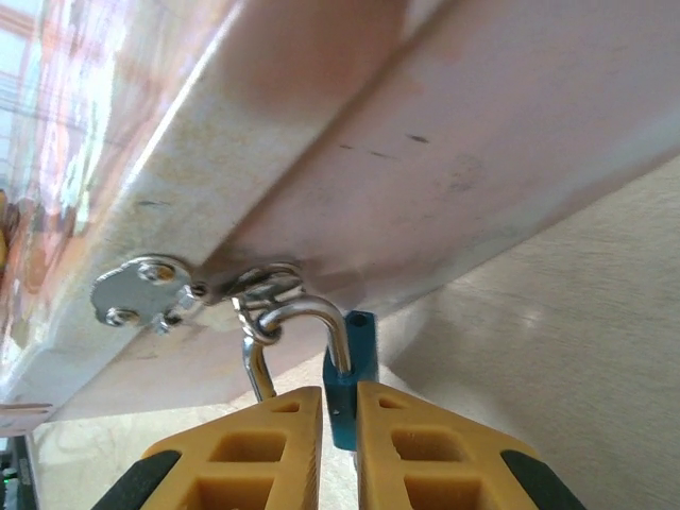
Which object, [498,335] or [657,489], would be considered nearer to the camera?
[657,489]

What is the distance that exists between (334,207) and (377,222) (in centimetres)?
1.2

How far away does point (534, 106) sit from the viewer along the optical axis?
6.1cm

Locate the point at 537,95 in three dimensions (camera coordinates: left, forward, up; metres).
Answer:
(-0.028, 0.059, 0.022)

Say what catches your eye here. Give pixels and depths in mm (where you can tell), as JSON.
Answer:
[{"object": "hasp ring", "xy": [260, 285]}, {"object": "round riveted metal plate", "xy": [133, 292], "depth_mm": 71}, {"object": "padlock", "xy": [357, 345], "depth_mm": 102}]

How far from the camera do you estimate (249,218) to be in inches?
2.65

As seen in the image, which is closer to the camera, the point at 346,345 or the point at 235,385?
the point at 346,345

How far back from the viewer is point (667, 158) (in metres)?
0.081

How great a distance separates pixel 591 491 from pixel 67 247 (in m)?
0.110

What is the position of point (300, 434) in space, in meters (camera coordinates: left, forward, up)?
(0.006, 0.070, -0.030)

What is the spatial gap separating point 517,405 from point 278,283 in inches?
2.43

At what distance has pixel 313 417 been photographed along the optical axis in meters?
0.076

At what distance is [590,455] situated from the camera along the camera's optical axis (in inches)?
3.30

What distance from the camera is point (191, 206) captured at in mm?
59

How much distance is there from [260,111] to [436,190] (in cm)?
3.8

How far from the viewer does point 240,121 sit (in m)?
0.048

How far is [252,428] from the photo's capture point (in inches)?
2.84

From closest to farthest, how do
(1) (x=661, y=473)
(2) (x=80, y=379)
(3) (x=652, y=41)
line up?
(3) (x=652, y=41) → (1) (x=661, y=473) → (2) (x=80, y=379)
